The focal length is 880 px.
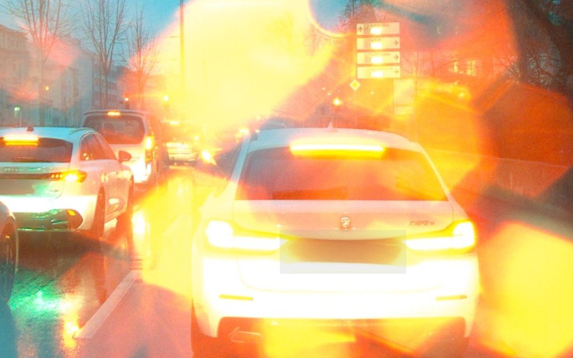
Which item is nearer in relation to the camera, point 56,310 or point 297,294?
point 297,294

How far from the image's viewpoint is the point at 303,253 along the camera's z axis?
16.3ft

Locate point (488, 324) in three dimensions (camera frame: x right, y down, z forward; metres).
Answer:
(1.12, 0.77, 4.96)

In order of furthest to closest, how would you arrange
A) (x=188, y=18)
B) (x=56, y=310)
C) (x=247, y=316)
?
(x=188, y=18)
(x=56, y=310)
(x=247, y=316)

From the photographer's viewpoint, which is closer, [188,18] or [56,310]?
[56,310]

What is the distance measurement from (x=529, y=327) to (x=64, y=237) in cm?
684

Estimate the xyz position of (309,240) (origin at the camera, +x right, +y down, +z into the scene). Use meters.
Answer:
(0.13, 0.33, 5.01)

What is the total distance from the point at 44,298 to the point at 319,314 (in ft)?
20.4

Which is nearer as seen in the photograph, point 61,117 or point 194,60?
point 61,117

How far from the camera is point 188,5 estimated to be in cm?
6003

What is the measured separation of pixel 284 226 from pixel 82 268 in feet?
20.2

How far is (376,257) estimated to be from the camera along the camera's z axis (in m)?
4.99

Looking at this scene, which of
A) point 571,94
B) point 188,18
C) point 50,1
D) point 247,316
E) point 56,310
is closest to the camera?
point 247,316

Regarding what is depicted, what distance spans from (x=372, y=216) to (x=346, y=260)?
0.92ft

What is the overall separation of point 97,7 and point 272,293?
30.2 m

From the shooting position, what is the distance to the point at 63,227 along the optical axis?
34.2ft

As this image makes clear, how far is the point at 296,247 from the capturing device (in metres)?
5.00

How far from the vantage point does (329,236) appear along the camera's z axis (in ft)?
16.4

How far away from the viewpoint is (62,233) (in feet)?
34.3

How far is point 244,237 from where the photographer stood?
16.4 feet

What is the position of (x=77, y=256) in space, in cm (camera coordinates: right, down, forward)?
(-250, 88, 1053)

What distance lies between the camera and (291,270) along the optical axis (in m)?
4.96

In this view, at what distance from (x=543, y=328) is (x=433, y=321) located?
607 mm
